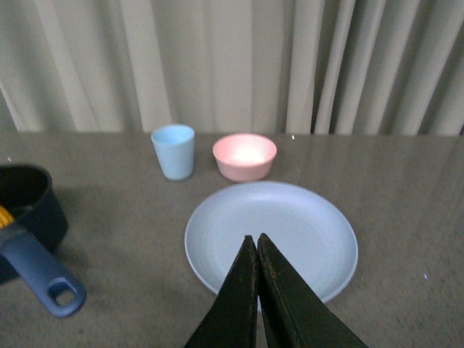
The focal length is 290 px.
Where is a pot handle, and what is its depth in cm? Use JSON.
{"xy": [46, 275], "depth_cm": 26.1}
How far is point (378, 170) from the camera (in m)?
0.565
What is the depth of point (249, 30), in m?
0.568
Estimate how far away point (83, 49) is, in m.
0.610
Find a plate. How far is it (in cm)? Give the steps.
Pixel: (309, 231)
Endpoints: (185, 233), (357, 246)
Apparent span = sqrt((357 - 185)**2 + (246 - 233)**2) = 172 px
Real span ~ 22.5 cm
Depth = focal length * real span / apparent span = 290 * 22.5 / 172 = 37.9 cm
